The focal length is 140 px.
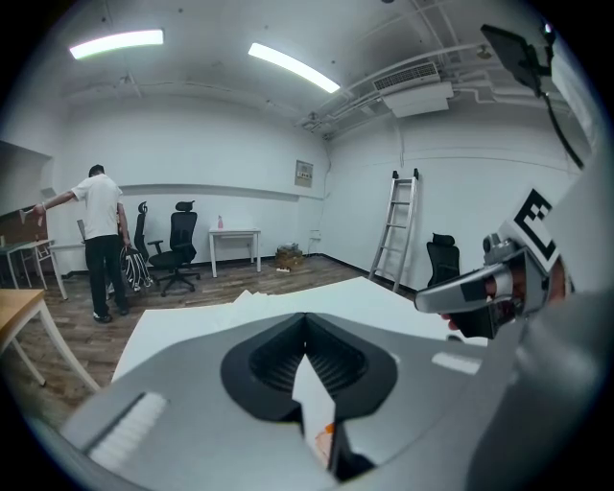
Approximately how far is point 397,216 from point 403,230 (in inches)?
9.01

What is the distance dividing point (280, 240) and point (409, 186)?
2.34 meters

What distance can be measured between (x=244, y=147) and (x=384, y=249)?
276.7 cm

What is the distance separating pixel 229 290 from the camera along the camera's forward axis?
164.4 cm

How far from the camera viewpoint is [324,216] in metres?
3.11

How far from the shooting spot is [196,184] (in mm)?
1774

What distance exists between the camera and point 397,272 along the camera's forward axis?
5.520ft

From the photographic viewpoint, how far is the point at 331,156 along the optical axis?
280.4 cm

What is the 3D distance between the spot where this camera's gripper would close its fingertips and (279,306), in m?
0.30

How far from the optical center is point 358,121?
6.843 feet

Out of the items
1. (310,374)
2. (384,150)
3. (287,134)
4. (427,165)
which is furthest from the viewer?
(287,134)

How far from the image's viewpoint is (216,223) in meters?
2.13

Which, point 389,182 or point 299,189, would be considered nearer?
point 389,182

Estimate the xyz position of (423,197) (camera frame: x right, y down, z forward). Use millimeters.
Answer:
(1624, -649, 1548)

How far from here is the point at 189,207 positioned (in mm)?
1580

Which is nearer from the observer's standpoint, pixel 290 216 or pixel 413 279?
pixel 413 279

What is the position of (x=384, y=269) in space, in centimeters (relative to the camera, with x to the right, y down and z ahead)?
(119.3, 35.3, 191.9)

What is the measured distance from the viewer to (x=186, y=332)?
10.21 inches

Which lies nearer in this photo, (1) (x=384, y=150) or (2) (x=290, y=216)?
(1) (x=384, y=150)

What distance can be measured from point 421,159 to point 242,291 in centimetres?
295.1

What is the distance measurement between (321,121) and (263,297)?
10.077 feet

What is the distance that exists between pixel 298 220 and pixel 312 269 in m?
1.05

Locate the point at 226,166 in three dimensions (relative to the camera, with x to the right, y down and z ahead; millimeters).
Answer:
(-1155, -1228, 1937)

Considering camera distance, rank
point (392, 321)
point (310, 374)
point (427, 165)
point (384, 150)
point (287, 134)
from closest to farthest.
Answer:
point (310, 374) < point (392, 321) < point (427, 165) < point (384, 150) < point (287, 134)

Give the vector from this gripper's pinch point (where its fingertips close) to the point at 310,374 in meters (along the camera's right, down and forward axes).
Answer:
(0.008, 0.188, 0.108)

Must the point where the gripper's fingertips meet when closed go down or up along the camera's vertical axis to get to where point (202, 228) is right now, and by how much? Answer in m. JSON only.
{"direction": "up", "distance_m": 0.321}

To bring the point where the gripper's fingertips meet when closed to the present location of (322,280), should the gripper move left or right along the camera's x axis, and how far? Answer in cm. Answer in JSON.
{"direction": "right", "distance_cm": 31.0}
